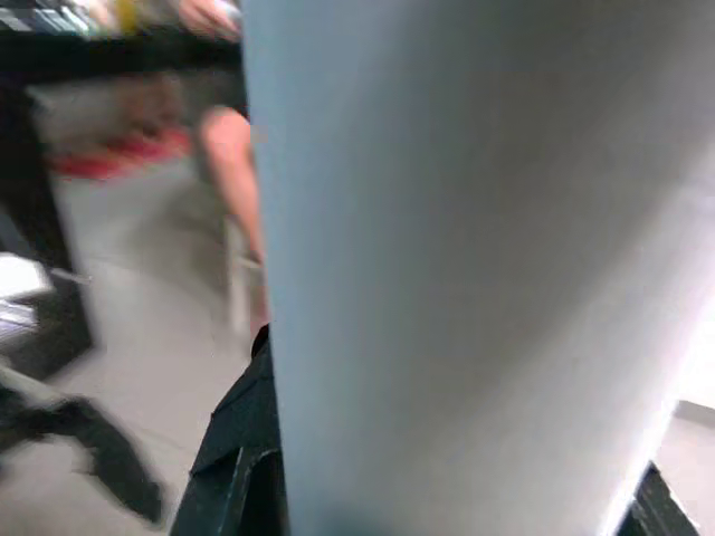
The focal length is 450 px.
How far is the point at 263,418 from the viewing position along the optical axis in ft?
0.220

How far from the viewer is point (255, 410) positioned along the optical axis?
0.068 m

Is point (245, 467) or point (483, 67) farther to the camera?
point (245, 467)

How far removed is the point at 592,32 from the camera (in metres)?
0.039

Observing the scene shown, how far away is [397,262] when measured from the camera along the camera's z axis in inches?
1.87

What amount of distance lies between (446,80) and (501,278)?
0.020 meters

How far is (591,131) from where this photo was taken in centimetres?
4.2

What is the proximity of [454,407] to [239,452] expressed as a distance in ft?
0.105

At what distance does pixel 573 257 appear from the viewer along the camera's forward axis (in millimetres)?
46

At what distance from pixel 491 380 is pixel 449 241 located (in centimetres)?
1.7

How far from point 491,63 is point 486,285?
21 millimetres

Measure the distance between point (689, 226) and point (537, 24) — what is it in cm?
2.6

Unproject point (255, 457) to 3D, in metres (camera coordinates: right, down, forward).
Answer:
(-0.015, 0.027, 0.063)

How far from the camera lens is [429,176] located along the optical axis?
0.044 meters

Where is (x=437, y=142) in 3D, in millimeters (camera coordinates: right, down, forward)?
(7, -11, 43)

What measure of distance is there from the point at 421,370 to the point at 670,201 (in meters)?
0.031

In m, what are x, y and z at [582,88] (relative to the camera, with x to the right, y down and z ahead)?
(0.020, -0.016, 0.041)

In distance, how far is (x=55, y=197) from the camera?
0.888 metres

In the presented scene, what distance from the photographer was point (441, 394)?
5.1 centimetres
